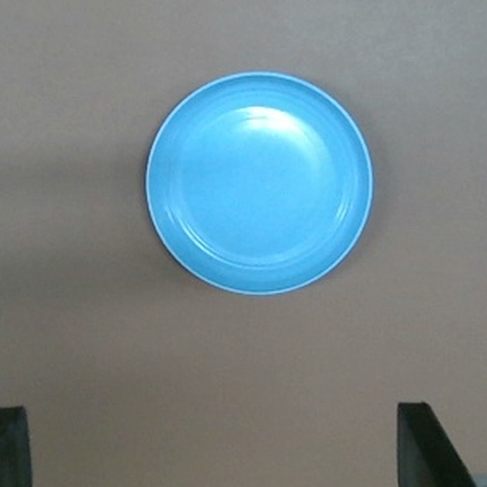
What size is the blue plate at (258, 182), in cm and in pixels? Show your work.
Physical size ~ 19.7 cm
Edge pixels: (146, 183), (371, 183)
Size in the image = 371 - 146 = 225 px
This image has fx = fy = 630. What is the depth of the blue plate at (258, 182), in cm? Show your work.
Depth = focal length * physical size / size in the image = 630 * 19.7 / 225 = 55.2 cm
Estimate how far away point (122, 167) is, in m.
0.570
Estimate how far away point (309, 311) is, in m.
0.587
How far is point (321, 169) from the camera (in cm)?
56.1
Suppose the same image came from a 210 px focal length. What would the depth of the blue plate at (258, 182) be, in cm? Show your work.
Depth = focal length * physical size / size in the image = 210 * 19.7 / 225 = 18.4 cm
